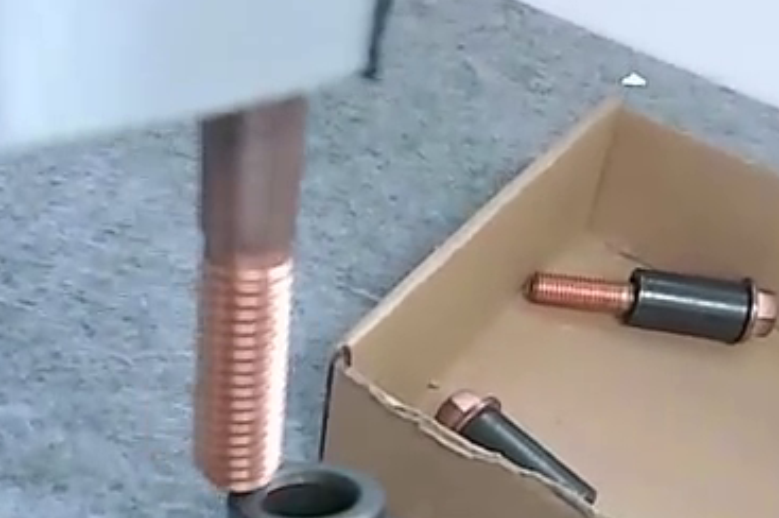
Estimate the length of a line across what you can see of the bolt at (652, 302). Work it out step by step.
Physical size ~ 7.7 cm
Opposite edges: (525, 289), (778, 315)
Size in the image = sqrt((778 - 525)**2 + (315 - 289)**2) = 254 px
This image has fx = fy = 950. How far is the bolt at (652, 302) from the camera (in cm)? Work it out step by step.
Depth = focal length * physical size / size in the image = 950 * 7.7 / 254 = 28.8 cm
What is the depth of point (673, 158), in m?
0.30
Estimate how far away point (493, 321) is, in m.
0.29
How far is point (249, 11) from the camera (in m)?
0.06
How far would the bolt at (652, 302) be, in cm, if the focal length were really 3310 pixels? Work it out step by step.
Depth = focal length * physical size / size in the image = 3310 * 7.7 / 254 = 100.3 cm
